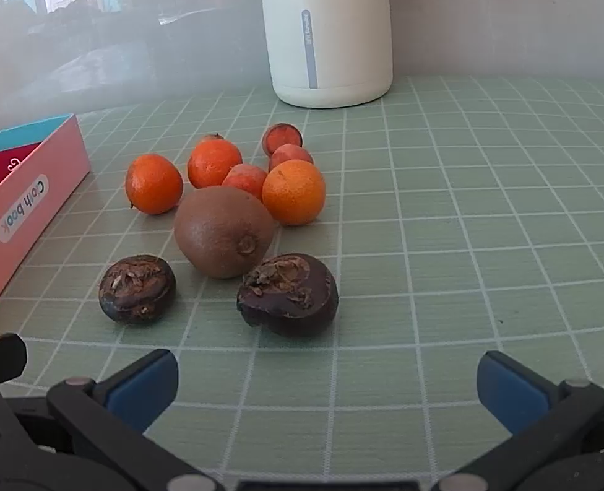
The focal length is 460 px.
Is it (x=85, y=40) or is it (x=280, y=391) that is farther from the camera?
(x=85, y=40)

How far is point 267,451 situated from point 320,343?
0.059m

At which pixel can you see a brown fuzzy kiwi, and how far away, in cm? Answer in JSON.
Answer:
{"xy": [224, 231], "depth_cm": 23.0}

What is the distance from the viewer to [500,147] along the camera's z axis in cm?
34.6

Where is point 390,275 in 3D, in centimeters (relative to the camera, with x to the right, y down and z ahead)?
(4.6, 1.6, 23.9)

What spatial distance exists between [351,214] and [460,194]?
7.5 centimetres

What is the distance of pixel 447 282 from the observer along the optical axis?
0.228 m

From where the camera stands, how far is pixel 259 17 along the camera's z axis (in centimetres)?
52.0

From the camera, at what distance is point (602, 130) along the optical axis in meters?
0.357

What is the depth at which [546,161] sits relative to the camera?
318 mm

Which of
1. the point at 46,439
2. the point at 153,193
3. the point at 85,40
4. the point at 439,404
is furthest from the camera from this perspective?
the point at 85,40

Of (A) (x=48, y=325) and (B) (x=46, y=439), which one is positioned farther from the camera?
(A) (x=48, y=325)

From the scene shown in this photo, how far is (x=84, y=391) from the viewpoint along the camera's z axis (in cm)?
8.1

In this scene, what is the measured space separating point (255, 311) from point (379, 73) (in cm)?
32.8

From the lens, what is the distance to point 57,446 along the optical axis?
75mm

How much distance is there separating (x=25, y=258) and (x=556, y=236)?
36.1cm

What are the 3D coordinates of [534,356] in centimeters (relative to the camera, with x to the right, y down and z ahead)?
(10.1, 4.9, 18.0)

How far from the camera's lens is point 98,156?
434mm
